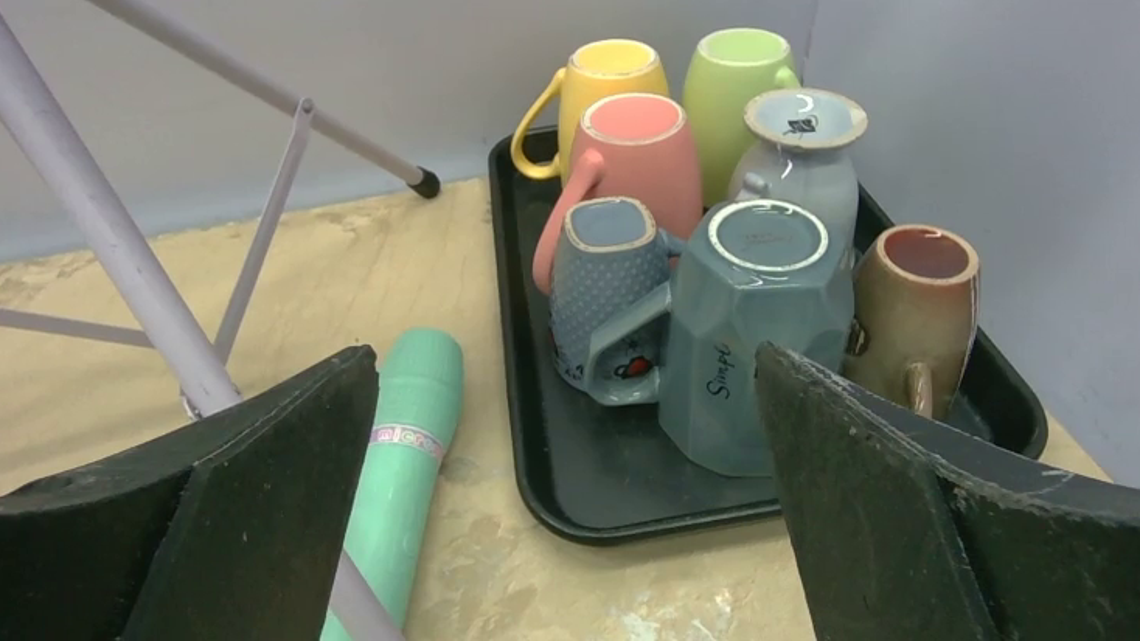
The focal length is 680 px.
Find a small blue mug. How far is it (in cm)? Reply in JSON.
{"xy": [608, 291], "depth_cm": 31.3}
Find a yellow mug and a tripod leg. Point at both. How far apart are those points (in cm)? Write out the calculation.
Yellow mug: at (608, 92), depth: about 41.4 cm
Tripod leg: at (69, 191), depth: about 19.5 cm
Gap across the image: about 19.3 cm
Depth gap = 41.4 - 19.5 = 21.9 cm
Distance = sqrt(gap across the image^2 + depth gap^2) = sqrt(19.3^2 + 21.9^2) = 29.2 cm
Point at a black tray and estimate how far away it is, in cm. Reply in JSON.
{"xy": [626, 517], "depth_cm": 30.1}
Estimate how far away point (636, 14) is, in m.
0.507
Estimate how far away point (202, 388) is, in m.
0.203
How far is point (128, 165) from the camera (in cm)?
49.8
